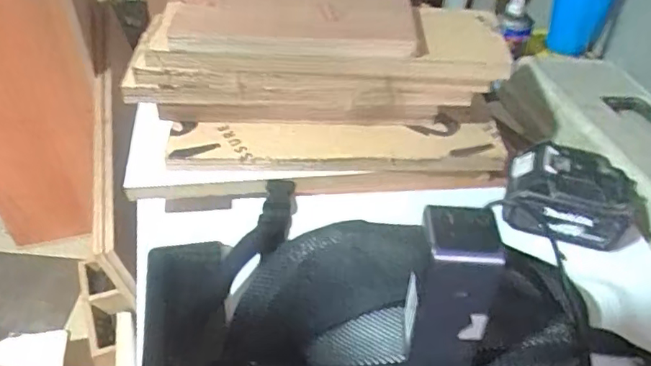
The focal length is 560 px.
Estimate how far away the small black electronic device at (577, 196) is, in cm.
54.7
